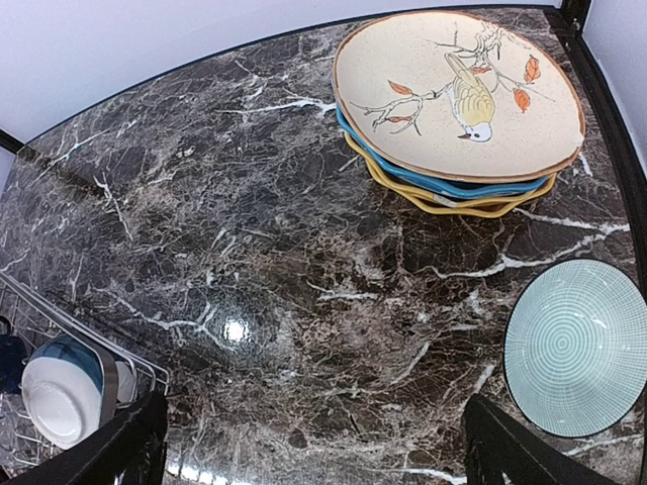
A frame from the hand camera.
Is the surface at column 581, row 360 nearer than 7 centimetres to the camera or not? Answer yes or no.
No
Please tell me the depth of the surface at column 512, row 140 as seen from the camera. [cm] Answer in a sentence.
Seen from the camera, the surface at column 512, row 140 lies at a depth of 21.0 centimetres.
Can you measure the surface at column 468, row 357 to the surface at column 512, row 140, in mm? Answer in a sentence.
The distance from the surface at column 468, row 357 to the surface at column 512, row 140 is 160 millimetres.
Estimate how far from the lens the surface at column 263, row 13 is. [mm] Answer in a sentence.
Seen from the camera, the surface at column 263, row 13 lies at a depth of 403 millimetres.
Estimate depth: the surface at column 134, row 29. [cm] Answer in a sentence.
The z-distance from the camera to the surface at column 134, row 29 is 40.9 centimetres.
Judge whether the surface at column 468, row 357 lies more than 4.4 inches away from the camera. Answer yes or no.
Yes
